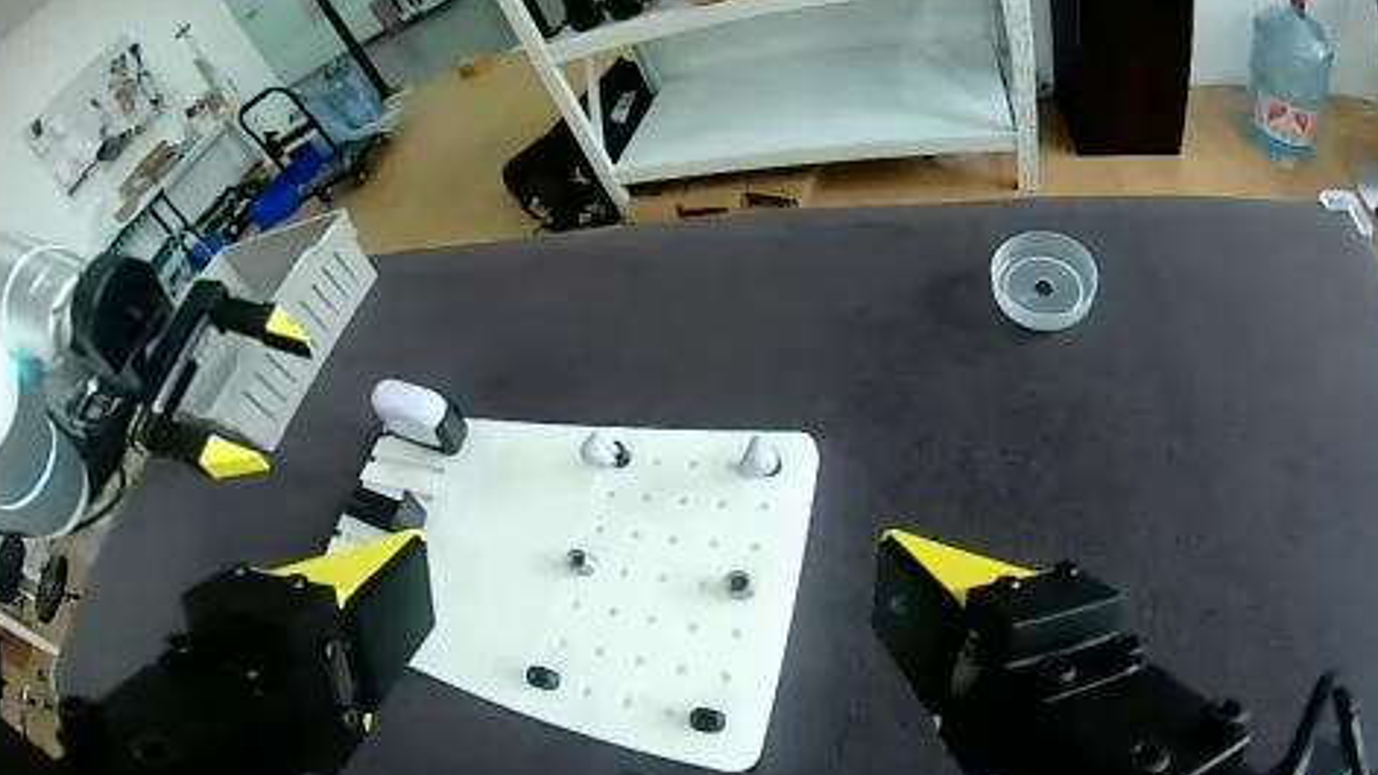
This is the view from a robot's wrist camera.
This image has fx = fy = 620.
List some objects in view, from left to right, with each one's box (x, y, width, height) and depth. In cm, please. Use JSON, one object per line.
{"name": "white plastic basket", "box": [184, 211, 190, 239], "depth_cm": 50.7}
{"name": "white pegboard", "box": [363, 418, 456, 354], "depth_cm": 26.8}
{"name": "white metal shelf", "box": [617, 50, 398, 134], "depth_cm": 150.6}
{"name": "cardboard box", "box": [629, 167, 190, 58], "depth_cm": 160.9}

